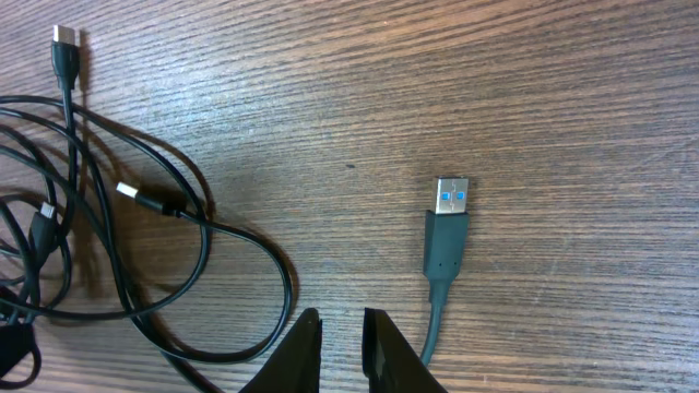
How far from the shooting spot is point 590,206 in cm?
11.9

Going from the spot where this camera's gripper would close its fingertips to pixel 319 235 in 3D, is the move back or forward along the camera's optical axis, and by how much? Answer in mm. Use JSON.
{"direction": "forward", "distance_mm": 55}

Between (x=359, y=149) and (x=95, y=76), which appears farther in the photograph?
(x=95, y=76)

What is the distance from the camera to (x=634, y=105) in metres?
0.111

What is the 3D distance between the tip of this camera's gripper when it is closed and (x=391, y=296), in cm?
5.4

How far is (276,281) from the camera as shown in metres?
0.160

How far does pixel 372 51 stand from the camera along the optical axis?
5.15 inches

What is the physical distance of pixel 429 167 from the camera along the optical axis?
13.2 centimetres

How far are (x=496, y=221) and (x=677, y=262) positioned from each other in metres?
0.057

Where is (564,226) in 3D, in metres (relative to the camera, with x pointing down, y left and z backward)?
(0.011, -0.076, -0.122)

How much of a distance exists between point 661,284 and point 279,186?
14.2 cm

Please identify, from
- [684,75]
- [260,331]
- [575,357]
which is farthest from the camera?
[260,331]

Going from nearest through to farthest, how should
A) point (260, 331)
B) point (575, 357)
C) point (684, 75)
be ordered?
point (684, 75)
point (575, 357)
point (260, 331)

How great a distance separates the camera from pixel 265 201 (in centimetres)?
15.4

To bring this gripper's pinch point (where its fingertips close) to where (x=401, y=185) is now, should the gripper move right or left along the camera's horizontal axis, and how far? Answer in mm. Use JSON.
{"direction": "right", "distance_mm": 21}

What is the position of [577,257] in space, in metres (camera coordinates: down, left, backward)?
(0.021, -0.081, -0.122)

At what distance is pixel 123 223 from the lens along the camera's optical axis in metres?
0.181

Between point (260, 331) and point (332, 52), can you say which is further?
point (260, 331)

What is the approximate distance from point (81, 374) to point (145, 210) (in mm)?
123

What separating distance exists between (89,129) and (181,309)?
10.2cm

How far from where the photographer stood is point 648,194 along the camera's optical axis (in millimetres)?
113

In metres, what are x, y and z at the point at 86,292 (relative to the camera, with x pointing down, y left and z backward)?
(0.054, 0.146, -0.198)

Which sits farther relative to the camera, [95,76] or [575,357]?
[95,76]

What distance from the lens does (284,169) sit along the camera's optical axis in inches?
5.87

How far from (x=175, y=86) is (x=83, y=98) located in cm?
5.7

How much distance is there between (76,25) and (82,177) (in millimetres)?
74

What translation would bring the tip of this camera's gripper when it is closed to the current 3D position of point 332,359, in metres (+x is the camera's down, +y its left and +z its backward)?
(0.039, 0.006, -0.064)
